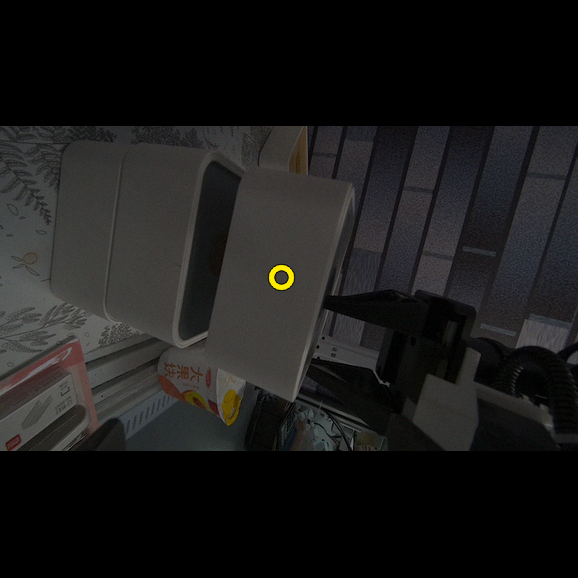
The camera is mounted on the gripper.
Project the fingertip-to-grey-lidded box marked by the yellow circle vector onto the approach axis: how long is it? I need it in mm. Roughly 68 mm
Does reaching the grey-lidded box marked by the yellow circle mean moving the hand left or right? Right
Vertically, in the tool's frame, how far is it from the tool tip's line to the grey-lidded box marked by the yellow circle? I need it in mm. Up 21 mm
